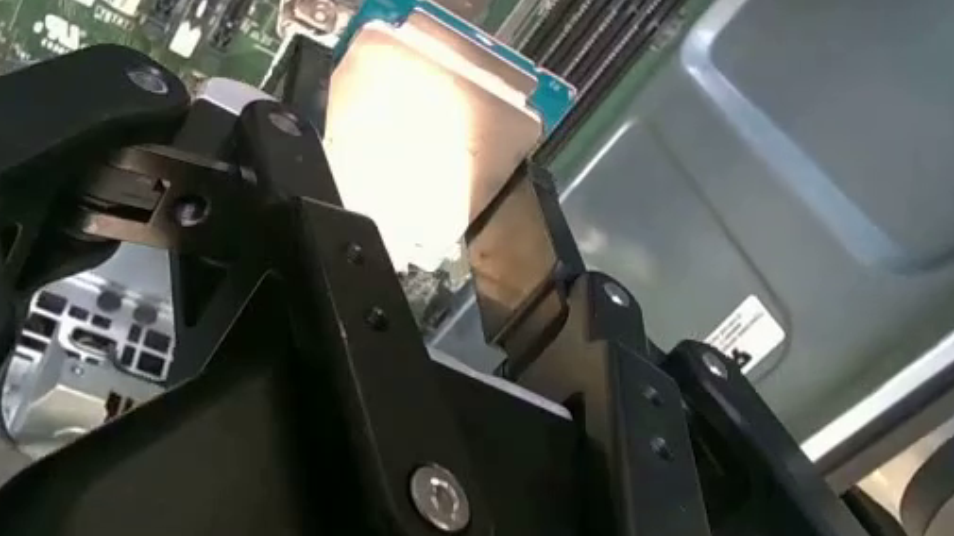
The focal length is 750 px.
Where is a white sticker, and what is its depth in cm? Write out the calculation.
Location: (752, 335)
Endpoints: (729, 317), (766, 354)
Apparent size = √((766 - 729)² + (354 - 317)²) = 52 px
Actual size ≈ 1.3 cm
Distance from the camera = focal length · actual size / apparent size = 750 · 1.3 / 52 = 18.8 cm
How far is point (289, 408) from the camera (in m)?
0.074
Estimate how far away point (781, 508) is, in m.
0.093
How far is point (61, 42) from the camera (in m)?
0.251
